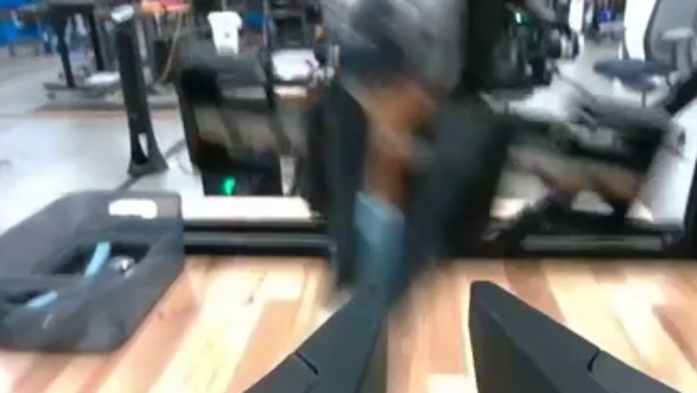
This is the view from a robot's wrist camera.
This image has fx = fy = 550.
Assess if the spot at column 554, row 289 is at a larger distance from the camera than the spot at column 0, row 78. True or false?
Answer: false
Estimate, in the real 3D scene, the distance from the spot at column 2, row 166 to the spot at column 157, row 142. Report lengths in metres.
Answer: 1.12
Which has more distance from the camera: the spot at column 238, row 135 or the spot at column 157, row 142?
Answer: spot at column 157, row 142
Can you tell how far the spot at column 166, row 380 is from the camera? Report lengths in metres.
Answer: 0.46
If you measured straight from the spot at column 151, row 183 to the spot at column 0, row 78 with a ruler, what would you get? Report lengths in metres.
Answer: 3.43
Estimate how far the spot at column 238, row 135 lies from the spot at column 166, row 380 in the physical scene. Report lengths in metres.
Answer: 0.31
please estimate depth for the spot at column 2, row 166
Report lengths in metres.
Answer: 3.93
